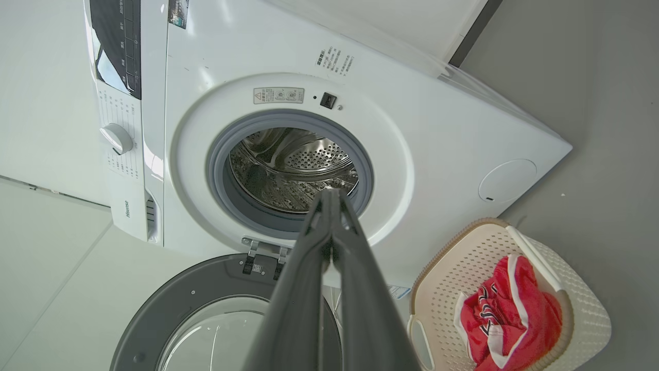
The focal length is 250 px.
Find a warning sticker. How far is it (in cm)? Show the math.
Position in the image: (266, 94)
Edges: (253, 95), (303, 95)
Span in pixels = 303 - 253 = 50 px
True span ≈ 8.1 cm
Distance from the camera = focal length × true span / span in pixels = 250 × 8.1 / 50 = 40.5 cm
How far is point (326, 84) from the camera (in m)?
0.40
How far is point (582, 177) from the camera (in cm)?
46.0
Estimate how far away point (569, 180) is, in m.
0.48
